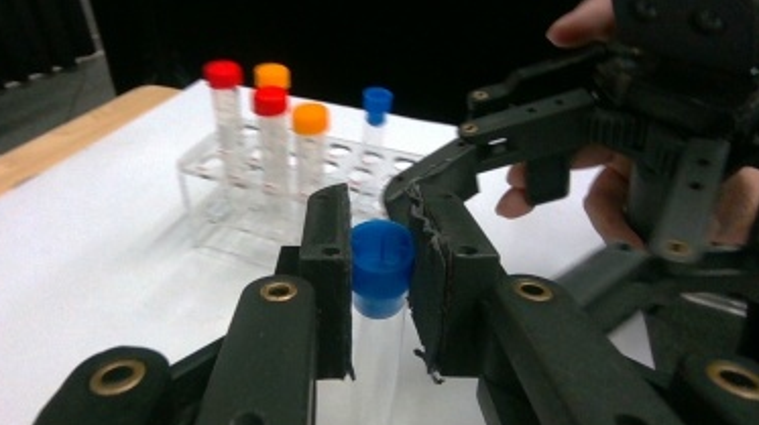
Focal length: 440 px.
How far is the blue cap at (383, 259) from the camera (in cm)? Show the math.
Physical size ≈ 2.0 cm
Edges: (383, 220), (383, 318)
Size in pixels = 318 − 220 = 98 px
Depth = focal length × physical size / size in pixels = 440 × 2.0 / 98 = 9.0 cm
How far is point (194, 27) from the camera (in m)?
1.223
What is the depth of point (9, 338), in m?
0.259
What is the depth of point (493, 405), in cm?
7.0
